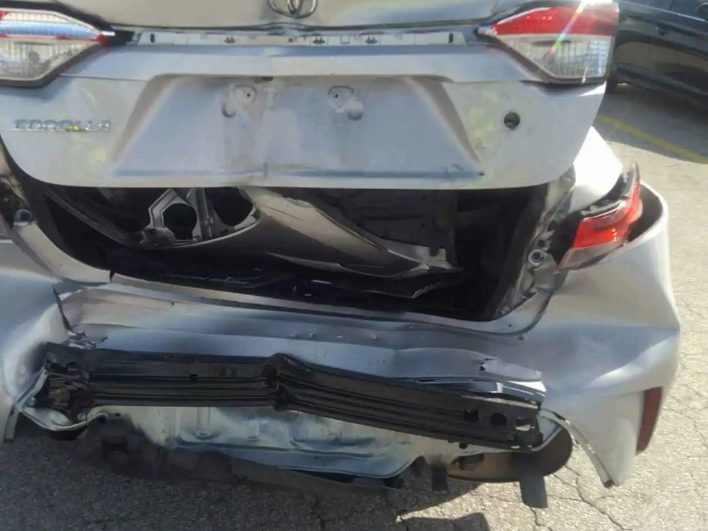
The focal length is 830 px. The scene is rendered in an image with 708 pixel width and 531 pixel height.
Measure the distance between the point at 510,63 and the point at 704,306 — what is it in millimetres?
3137

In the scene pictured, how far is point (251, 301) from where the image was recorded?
2.22 m

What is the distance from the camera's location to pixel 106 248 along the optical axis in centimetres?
237

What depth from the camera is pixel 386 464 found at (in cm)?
222

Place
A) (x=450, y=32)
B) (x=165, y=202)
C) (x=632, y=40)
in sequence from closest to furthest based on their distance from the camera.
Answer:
(x=450, y=32) → (x=165, y=202) → (x=632, y=40)

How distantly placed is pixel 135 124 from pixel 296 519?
1400 mm

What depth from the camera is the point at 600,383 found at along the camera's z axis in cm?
216

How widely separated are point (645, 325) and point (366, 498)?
3.28 feet

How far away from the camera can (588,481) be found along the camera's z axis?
301cm

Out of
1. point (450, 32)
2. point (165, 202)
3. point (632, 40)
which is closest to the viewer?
point (450, 32)

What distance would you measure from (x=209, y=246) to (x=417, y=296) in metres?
0.61

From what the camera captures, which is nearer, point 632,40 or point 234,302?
point 234,302

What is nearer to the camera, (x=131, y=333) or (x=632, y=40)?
(x=131, y=333)

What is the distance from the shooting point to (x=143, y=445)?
2183 millimetres

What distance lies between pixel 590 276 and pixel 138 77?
124cm

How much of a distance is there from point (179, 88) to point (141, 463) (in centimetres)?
99

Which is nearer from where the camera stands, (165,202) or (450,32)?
(450,32)

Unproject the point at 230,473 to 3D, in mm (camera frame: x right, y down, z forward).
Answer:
(-324, 545, 2146)

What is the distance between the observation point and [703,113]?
34.4 ft

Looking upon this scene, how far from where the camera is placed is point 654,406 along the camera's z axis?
2.27 meters

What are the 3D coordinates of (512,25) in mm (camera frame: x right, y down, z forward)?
(352, -537, 1930)

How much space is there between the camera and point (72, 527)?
252 centimetres

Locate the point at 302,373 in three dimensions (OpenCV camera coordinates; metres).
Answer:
(-0.12, 0.26, 2.00)
